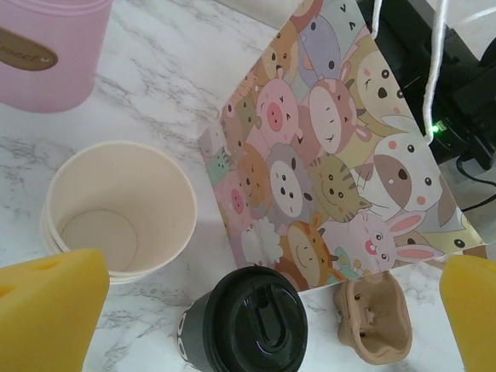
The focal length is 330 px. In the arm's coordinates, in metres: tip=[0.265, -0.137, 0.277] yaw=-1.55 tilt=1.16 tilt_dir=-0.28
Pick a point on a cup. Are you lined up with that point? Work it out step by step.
Cup: pixel (245, 327)
Where the gripper would land, going straight down: (102, 334)
Error right in the picture ≈ 0.071 m
Error up in the picture ≈ 0.002 m
Picture right, in the arm's axes = (cos(yaw), sin(yaw)) = (cos(-1.55), sin(-1.55)) = (0.021, -1.000)
Picture up, in the arm's axes = (-sin(yaw), cos(yaw)) = (1.000, 0.021)
Move = error right * picture right + error up * picture up = 0.071 * (0.021, -1.000) + 0.002 * (1.000, 0.021) = (0.003, -0.071) m
New position = tip + move = (0.265, -0.137) + (0.003, -0.071) = (0.268, -0.208) m
Distance to move = sqrt(0.003^2 + (-0.071)^2) = 0.071 m
Lined up (within 0.02 m)? 0.071 >= 0.02, so no
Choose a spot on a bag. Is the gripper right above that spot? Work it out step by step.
Bag: pixel (332, 192)
Where the gripper would land, going straight down: (102, 334)
Error right in the picture ≈ 0.107 m
Error up in the picture ≈ 0.091 m
Picture right, in the arm's axes = (cos(yaw), sin(yaw)) = (cos(-1.55), sin(-1.55)) = (0.021, -1.000)
Picture up, in the arm's axes = (-sin(yaw), cos(yaw)) = (1.000, 0.021)
Move = error right * picture right + error up * picture up = 0.107 * (0.021, -1.000) + 0.091 * (1.000, 0.021) = (0.093, -0.105) m
New position = tip + move = (0.265, -0.137) + (0.093, -0.105) = (0.358, -0.242) m
Distance to move = sqrt(0.093^2 + (-0.105)^2) = 0.140 m
Lined up (within 0.02 m)? 0.140 >= 0.02, so no
